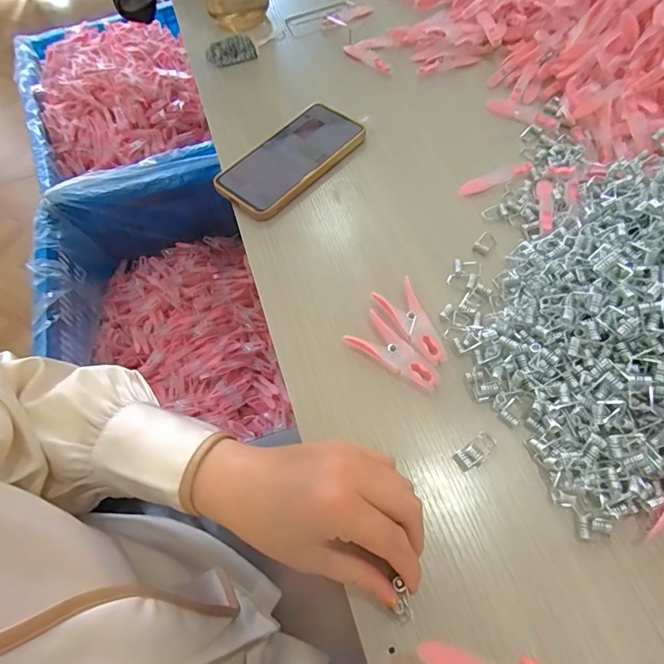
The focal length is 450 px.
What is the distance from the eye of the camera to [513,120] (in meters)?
0.473

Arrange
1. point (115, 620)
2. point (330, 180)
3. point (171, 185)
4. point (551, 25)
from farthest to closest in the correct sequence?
point (171, 185)
point (551, 25)
point (330, 180)
point (115, 620)

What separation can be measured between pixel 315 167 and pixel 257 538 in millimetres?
338

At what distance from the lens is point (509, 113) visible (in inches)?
18.84

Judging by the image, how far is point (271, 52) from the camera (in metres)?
0.558

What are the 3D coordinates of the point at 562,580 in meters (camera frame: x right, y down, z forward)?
(0.147, 0.159, 0.280)

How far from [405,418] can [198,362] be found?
2.166 ft

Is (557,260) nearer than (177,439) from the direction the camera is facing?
No

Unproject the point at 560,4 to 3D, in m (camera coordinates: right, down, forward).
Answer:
(0.264, -0.379, 0.515)

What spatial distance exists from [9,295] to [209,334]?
31.48 inches

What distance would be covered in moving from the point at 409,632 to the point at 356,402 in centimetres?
15.0

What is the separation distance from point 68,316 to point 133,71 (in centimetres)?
62.6

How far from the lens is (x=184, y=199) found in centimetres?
97.6

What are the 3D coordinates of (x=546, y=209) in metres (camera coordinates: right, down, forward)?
(0.194, -0.110, 0.401)

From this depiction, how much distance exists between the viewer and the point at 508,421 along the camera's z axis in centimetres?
32.0

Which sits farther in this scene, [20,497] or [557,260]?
[557,260]

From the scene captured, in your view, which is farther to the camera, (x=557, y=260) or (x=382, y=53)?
(x=382, y=53)

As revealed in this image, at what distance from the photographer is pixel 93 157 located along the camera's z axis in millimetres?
1013

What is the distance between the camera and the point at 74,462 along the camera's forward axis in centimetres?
29.5

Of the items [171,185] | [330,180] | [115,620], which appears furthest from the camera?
[171,185]

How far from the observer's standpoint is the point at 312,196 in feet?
1.441

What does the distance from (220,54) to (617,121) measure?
0.442 metres

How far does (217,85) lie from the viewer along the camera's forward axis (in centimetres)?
53.5
